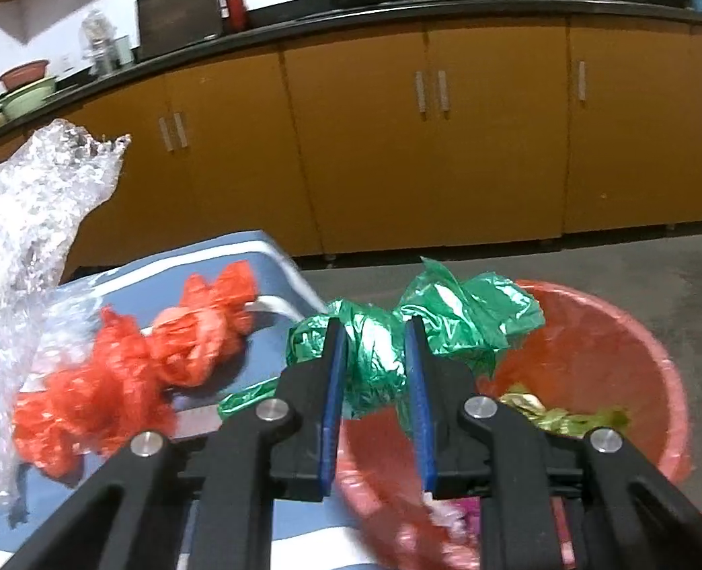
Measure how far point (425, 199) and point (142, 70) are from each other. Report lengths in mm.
distance from point (425, 199) to point (142, 70) is roughly 938 millimeters
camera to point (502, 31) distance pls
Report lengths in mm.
Measured from the camera, point (502, 31) is 823 millimeters away.
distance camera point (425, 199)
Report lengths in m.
Along the camera's viewing axis, point (425, 199) is 1.145 meters out.
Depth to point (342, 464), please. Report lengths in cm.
Point (342, 464) sits 25.8 centimeters from the camera.
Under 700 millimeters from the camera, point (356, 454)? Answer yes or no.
yes
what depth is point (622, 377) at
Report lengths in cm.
The estimated depth of point (622, 377) from the camera is 31.0 centimeters.
